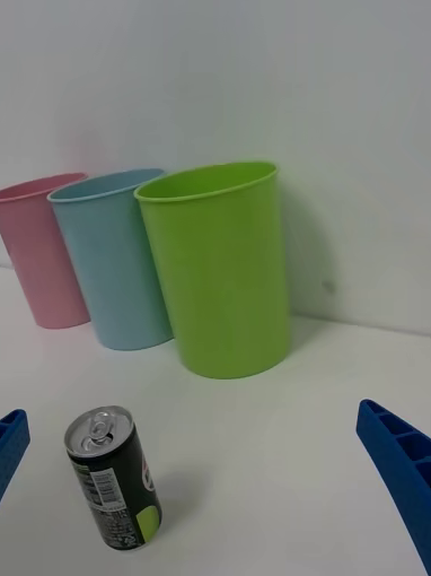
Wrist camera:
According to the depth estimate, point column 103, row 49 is 62 centimetres from the camera.
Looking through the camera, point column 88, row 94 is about 67 centimetres away.
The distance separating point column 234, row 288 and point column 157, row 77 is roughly 32 centimetres.
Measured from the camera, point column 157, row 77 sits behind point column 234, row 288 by 11 centimetres.
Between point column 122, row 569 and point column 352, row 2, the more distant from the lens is point column 352, row 2.
